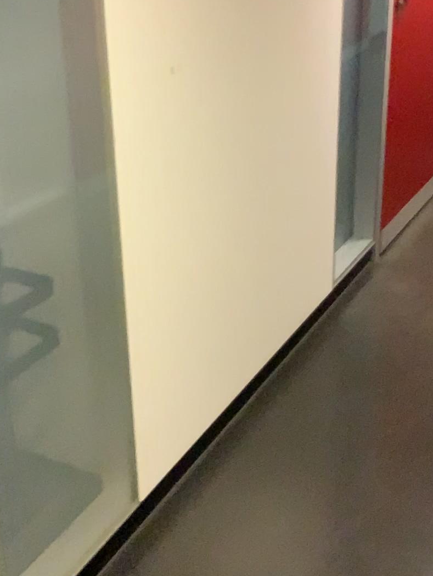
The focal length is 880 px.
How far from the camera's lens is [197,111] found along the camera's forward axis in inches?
77.8

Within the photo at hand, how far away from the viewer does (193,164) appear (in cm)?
201

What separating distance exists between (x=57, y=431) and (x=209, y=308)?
0.61m

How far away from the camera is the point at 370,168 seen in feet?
10.5

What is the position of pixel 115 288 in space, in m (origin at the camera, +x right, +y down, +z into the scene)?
(-0.21, 0.00, 1.85)

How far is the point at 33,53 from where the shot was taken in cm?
146

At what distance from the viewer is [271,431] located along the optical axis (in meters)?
2.48

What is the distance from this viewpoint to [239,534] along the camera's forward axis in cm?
210

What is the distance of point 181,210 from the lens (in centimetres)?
200

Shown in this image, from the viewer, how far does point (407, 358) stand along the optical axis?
111 inches

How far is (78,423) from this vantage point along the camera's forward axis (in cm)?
181

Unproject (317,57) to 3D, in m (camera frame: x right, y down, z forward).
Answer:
(0.30, -0.68, 2.55)

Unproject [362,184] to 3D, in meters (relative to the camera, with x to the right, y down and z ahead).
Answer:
(0.53, -0.37, 3.16)
